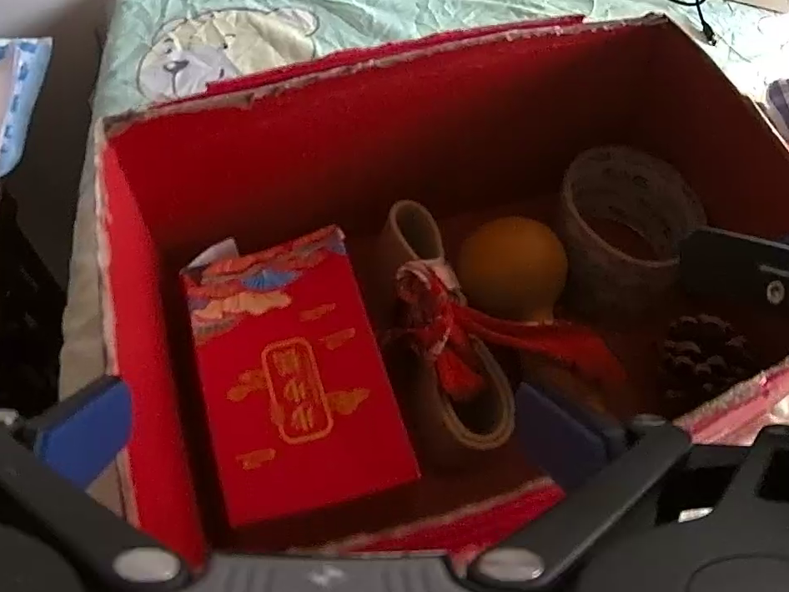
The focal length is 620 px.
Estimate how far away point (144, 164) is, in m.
0.274
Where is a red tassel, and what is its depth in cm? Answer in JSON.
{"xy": [445, 337], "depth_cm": 26.3}
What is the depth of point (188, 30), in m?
0.517
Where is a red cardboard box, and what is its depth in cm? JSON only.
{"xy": [228, 145], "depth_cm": 28.0}
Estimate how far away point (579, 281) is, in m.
0.305
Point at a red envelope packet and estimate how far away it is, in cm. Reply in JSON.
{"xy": [304, 371], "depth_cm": 26.9}
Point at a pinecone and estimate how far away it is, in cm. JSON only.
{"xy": [704, 354], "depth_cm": 25.9}
